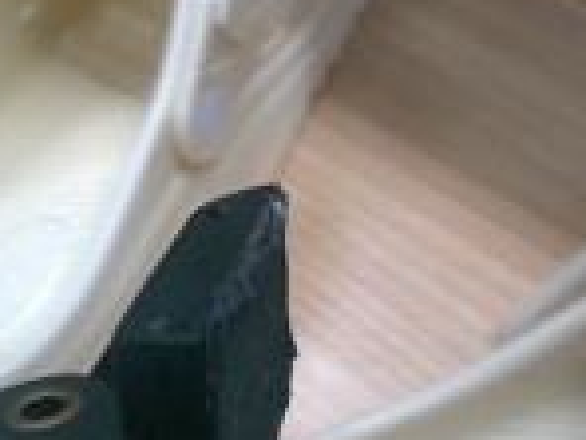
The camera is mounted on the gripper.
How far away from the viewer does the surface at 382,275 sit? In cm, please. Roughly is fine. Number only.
25
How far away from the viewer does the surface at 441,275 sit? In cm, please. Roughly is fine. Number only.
25
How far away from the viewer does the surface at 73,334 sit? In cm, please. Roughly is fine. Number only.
21
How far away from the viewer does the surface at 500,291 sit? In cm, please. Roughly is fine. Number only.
24
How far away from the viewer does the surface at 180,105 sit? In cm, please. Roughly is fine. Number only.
22
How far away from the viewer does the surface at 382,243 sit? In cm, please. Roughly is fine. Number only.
26
